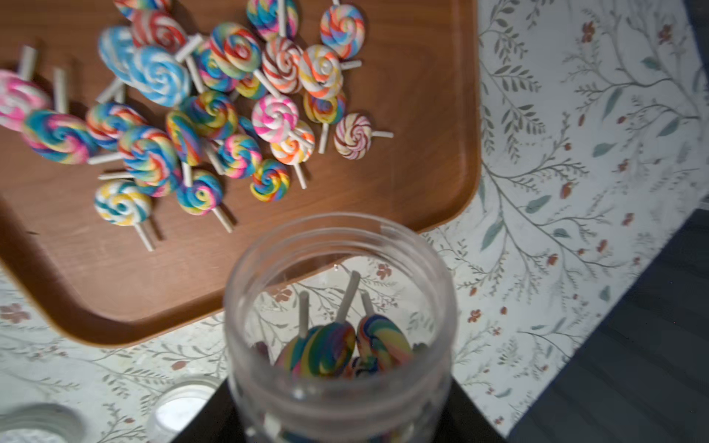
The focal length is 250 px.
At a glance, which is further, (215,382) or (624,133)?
(624,133)

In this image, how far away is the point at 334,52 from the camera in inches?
5.84

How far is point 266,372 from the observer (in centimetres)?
6.8

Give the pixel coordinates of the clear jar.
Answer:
[341,395]

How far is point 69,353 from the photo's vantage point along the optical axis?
171 mm

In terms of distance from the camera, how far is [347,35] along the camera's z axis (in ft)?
0.485

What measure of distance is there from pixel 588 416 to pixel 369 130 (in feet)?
1.656

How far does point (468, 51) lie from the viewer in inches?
6.68

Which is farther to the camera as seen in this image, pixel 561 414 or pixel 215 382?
pixel 561 414

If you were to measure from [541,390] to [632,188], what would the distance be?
27.8 cm

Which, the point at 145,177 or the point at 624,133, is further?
the point at 624,133

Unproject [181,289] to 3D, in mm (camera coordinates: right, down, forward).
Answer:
(-113, 47, 173)

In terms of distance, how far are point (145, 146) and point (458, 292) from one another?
0.897ft

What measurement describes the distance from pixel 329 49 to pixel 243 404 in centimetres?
16.2

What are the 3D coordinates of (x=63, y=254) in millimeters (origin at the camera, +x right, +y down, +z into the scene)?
(-167, 21, 148)

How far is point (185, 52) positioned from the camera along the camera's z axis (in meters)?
0.126

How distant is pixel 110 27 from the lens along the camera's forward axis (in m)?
0.121

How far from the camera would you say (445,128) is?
188 mm
